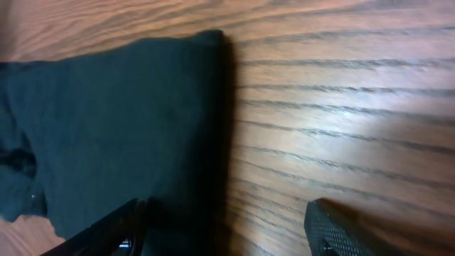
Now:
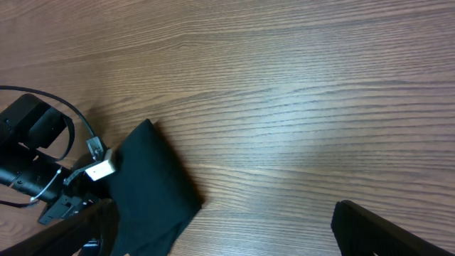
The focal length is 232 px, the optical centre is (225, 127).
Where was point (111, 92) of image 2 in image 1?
[39, 16]
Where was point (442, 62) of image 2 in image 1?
out of view
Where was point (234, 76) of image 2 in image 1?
out of view
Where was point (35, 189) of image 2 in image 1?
out of view
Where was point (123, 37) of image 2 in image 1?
out of view
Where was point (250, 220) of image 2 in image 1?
out of view
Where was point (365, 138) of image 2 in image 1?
out of view
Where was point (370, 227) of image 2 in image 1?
on the gripper
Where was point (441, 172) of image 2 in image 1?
out of view
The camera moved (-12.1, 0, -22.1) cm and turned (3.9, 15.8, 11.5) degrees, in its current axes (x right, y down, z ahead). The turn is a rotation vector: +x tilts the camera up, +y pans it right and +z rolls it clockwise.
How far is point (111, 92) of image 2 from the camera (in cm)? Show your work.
In image 1: (39, 16)
Lens distortion: small
Corrected for the turn = (39, 16) rotated by (-3.9, -15.8, -11.5) degrees = (-118, 58)
Disparity in x = -118 − 111 = -229 px
Pixels from centre = -118 − 225 = -343 px
Depth = (focal length × move right − pixels from centre × move ahead) / disparity = (232 × (-12.1) − (-343) × (-22.1)) / (-229) = (-2807.2 − 7580.3) / (-229) = -10387.5 / (-229) = 45.4 cm
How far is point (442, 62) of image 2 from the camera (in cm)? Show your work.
In image 1: out of view, so can't triangulate
Depth by eye ≈ 28.2 cm
